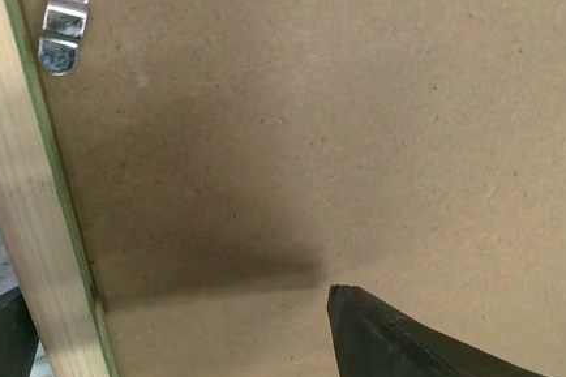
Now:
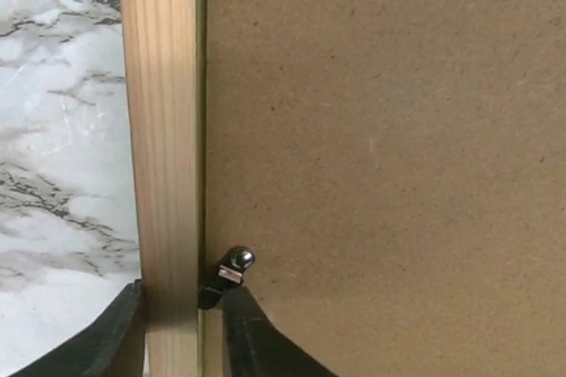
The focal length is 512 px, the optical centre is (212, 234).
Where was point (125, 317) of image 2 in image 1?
on the gripper
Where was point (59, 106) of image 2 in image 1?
out of view
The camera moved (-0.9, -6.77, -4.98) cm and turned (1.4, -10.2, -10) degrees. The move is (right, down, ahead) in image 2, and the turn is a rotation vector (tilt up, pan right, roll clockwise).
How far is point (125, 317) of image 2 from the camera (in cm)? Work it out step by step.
Match in image 1: it moves with the camera, so can't triangulate
Estimated depth ≈ 11.7 cm
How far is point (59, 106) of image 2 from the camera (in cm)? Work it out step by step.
Match in image 1: out of view, so can't triangulate
Estimated depth ≈ 13.0 cm
